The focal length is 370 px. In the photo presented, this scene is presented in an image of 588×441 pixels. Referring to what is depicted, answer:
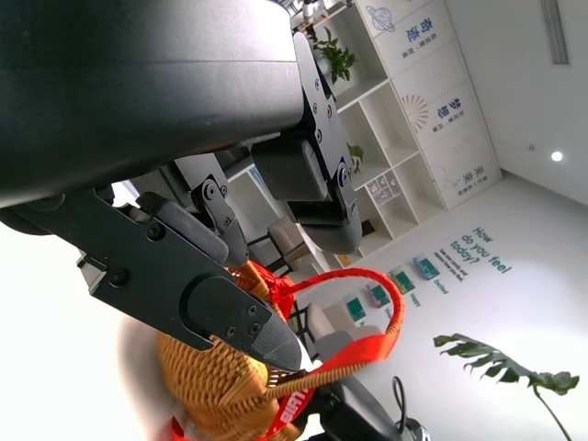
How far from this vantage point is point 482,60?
3253 millimetres

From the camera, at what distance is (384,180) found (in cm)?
396.4

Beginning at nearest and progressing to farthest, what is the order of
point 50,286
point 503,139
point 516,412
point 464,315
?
point 50,286 → point 516,412 → point 464,315 → point 503,139

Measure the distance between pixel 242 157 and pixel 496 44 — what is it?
96.51 inches

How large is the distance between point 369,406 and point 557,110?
3368 millimetres

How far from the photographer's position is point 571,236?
10.093ft

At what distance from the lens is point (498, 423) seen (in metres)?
2.407

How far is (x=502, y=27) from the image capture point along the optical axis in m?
2.851

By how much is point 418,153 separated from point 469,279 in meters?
1.381

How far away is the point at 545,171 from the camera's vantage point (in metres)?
3.381

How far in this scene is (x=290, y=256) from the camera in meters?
3.119

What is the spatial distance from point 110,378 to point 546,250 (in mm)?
3624

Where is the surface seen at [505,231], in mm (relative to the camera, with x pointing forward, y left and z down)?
(3468, -1979, 103)

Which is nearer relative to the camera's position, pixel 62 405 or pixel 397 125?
pixel 62 405

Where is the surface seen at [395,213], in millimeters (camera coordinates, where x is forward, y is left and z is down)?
(4265, -1125, -79)

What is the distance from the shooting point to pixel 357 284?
156.14 inches

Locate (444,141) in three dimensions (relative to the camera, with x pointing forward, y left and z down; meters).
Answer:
(3.759, -1.500, -0.823)

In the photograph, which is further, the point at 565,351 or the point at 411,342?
the point at 411,342

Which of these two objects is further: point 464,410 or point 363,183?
point 363,183

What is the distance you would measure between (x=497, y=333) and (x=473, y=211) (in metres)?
1.458

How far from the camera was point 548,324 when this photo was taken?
105.43 inches

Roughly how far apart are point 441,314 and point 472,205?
4.589 feet

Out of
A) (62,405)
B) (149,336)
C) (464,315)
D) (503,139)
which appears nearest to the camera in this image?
(62,405)
